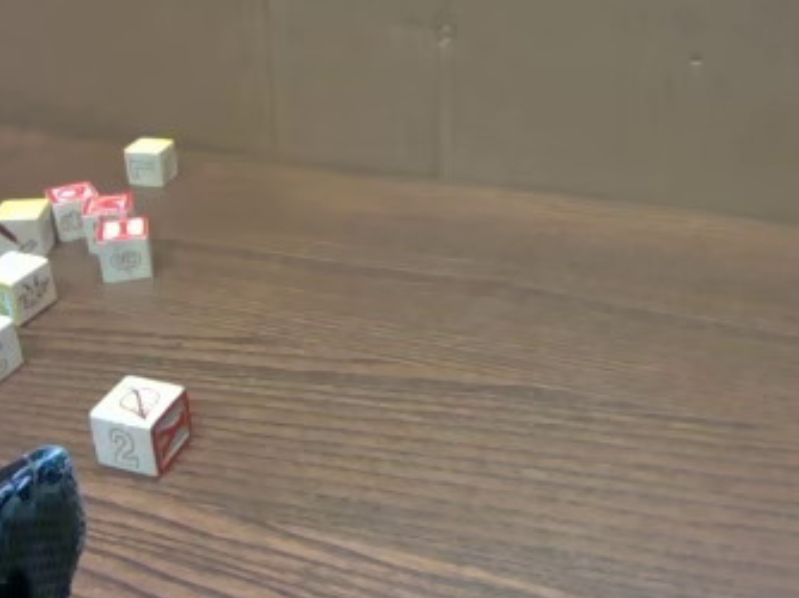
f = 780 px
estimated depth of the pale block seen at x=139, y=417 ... 34 cm
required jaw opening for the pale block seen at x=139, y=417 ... 4 cm
